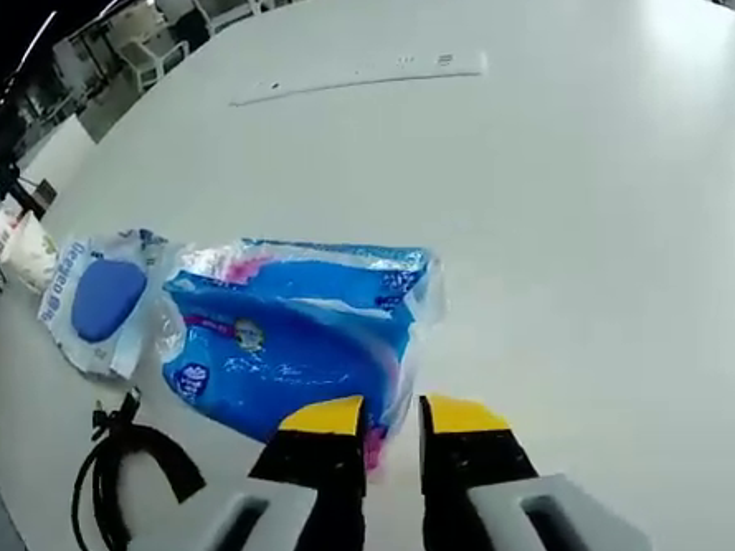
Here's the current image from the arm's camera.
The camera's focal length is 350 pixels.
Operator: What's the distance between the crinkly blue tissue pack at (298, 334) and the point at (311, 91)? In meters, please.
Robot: about 0.282m
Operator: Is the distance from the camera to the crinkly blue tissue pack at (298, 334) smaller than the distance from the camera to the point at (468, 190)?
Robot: yes
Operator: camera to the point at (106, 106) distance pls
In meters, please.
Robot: about 3.172m
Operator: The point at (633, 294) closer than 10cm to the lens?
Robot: no
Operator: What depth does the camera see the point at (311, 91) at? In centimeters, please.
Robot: about 32.7cm
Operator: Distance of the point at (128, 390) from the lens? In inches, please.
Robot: about 7.2in
